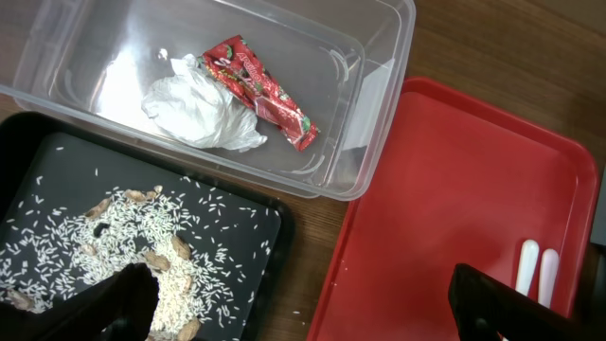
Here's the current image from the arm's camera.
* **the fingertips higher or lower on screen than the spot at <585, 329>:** Higher
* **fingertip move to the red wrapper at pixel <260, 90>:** Left: 1.7 inches, then up: 0.3 inches, then forward: 9.8 inches
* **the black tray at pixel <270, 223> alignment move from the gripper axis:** Left: 1.4 inches, then down: 4.7 inches
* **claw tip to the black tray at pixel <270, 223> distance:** 9.1 inches
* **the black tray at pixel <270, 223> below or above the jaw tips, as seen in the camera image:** Above
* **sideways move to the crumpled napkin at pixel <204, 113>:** Left: 3.5 inches
